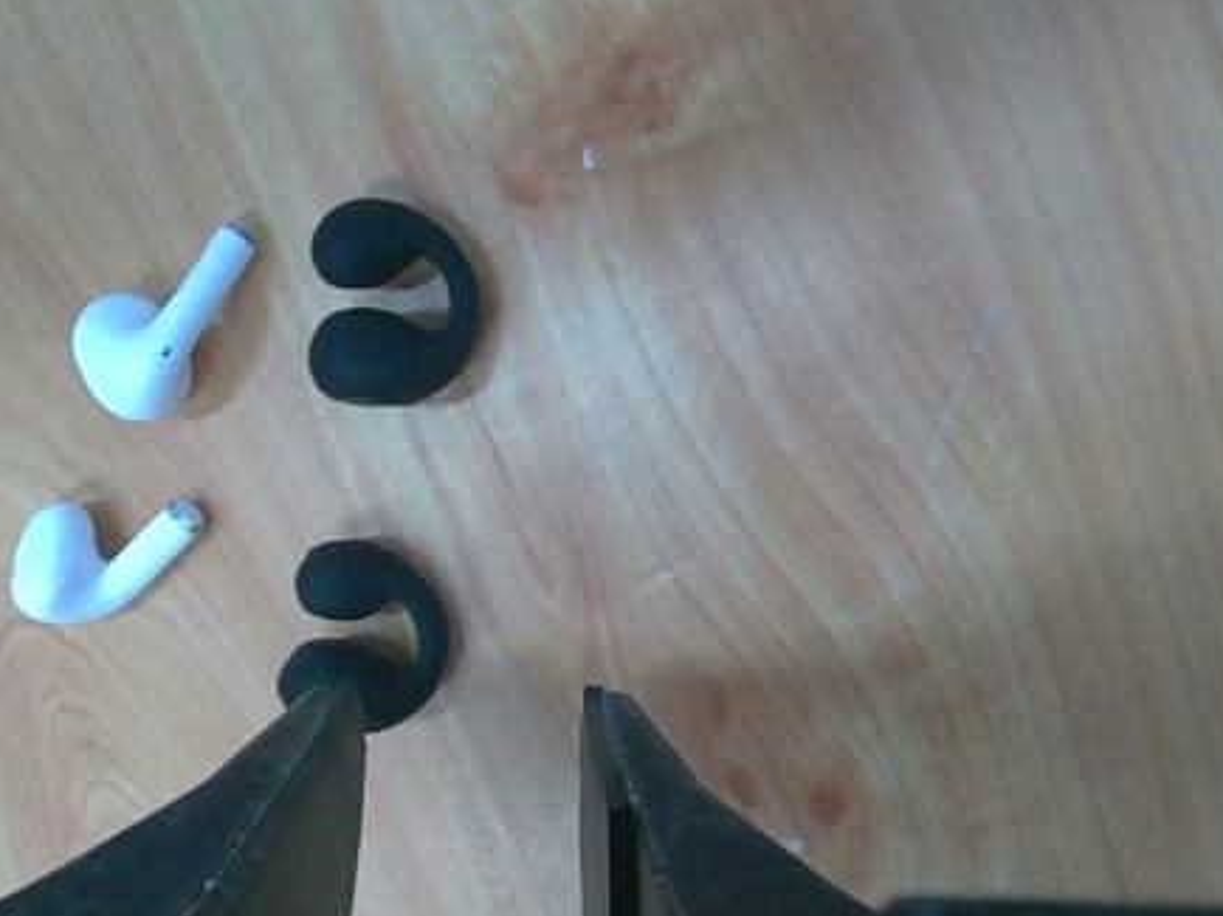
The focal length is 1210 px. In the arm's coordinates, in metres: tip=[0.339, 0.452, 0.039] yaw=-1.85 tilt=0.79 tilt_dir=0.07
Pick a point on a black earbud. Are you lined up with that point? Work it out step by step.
Black earbud: pixel (387, 359)
Where the gripper would land if lowered vertically: (512, 678)
Gap right in the picture ≈ -0.013 m
Gap up in the picture ≈ 0.044 m
Picture right, in the arm's axes = (cos(yaw), sin(yaw)) = (cos(-1.85), sin(-1.85)) = (-0.276, -0.961)
Picture up, in the arm's axes = (-sin(yaw), cos(yaw)) = (0.961, -0.276)
Move = gap right · picture right + gap up · picture up = -0.013 · (-0.276, -0.961) + 0.044 · (0.961, -0.276) = (0.046, 0.000) m
Goal = tip + move = (0.339, 0.452) + (0.046, 0.000) = (0.385, 0.452) m
Length of the move = √(0.046² + 0.000²) = 0.046 m
Lined up (within 0.02 m)? 0.046 ≥ 0.02, so no
